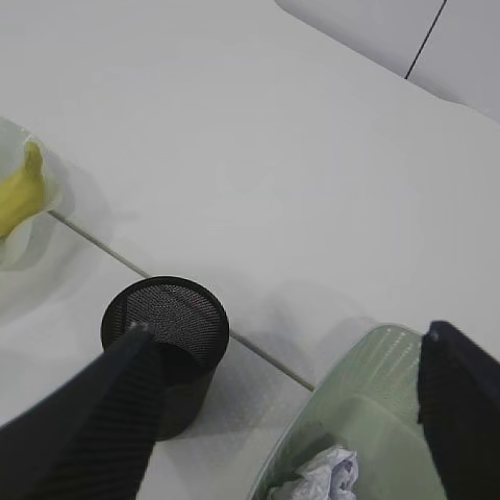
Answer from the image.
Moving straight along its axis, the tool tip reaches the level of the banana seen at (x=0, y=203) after 32 centimeters.
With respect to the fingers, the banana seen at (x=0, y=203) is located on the left.
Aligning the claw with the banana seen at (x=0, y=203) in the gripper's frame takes 24 centimeters to the left and 9 centimeters down.
